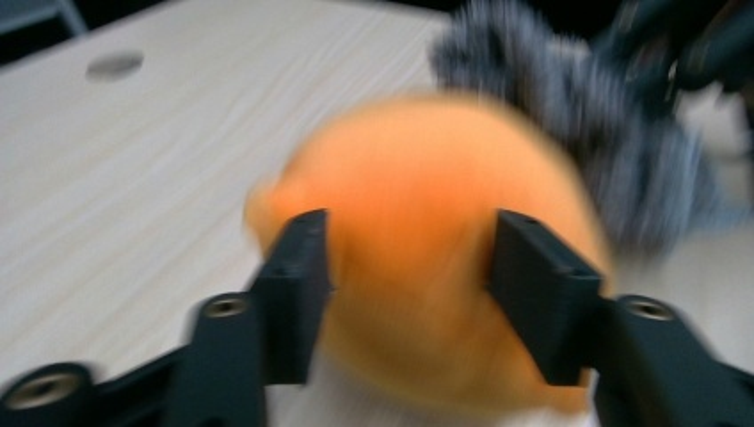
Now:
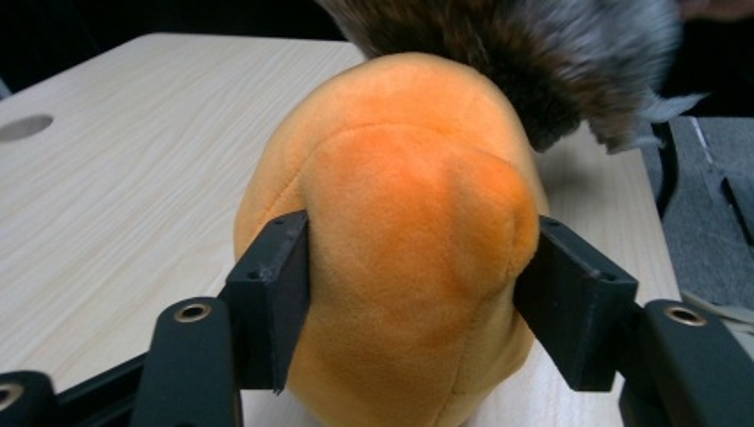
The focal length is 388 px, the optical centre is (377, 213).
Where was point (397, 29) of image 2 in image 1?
moved
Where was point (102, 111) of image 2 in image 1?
[186, 57]
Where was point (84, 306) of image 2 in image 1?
[177, 257]
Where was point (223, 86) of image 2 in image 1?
[305, 47]
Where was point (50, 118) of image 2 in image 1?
[140, 56]
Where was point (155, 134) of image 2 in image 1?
[239, 89]
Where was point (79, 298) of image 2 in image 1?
[172, 247]
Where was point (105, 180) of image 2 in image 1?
[192, 131]
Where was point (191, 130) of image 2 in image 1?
[274, 91]
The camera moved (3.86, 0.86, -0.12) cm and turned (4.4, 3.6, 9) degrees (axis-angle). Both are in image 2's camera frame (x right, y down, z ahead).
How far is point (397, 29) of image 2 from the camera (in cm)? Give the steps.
In image 1: it moved, so can't triangulate
Depth ≈ 13.0 cm
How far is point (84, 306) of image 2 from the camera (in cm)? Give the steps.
In image 1: (177, 257)
Lens distortion: small
Without the rotation = (177, 257) rotated by (-4.4, -3.6, -9) degrees = (154, 324)
Parallax in x = 154 − 84 = 70 px
Pixels from centre = 154 − 377 = -223 px
Depth = (focal length × move right − pixels from centre × move ahead) ÷ parallax = (388 × 3.86 − (-223) × (-0.12)) ÷ 70 = (1497.68 − 26.76) ÷ 70 = 1470.92 ÷ 70 = 21.0 cm
